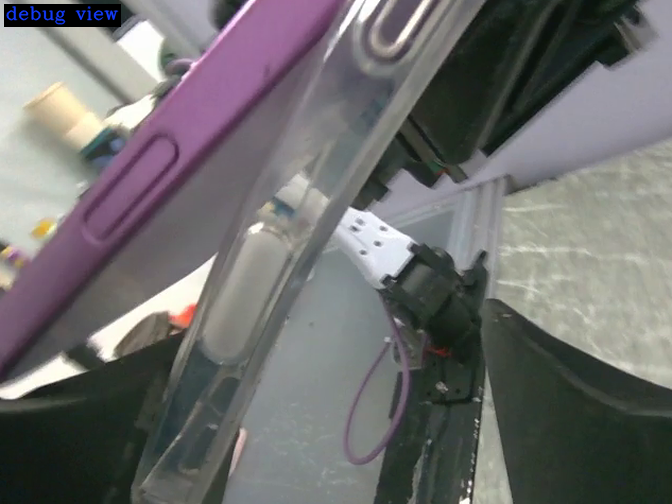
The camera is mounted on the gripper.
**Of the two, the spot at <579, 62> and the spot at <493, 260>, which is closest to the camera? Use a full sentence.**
The spot at <579, 62> and the spot at <493, 260> differ in depth, and the closer of them is the spot at <579, 62>.

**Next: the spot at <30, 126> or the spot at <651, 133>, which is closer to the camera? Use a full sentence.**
Of the spot at <30, 126> and the spot at <651, 133>, the lower depth value goes to the spot at <651, 133>.

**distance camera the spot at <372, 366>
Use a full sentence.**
The estimated depth of the spot at <372, 366> from the camera is 656 mm.

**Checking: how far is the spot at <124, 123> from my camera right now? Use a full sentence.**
The spot at <124, 123> lies at roughly 2910 mm from the camera.

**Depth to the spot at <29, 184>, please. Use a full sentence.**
Measured from the camera, the spot at <29, 184> is 2661 mm away.

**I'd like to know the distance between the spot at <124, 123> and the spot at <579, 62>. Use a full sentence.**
The direct distance between the spot at <124, 123> and the spot at <579, 62> works out to 3168 mm.

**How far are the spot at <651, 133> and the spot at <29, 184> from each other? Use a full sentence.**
The actual distance between the spot at <651, 133> and the spot at <29, 184> is close to 2941 mm.

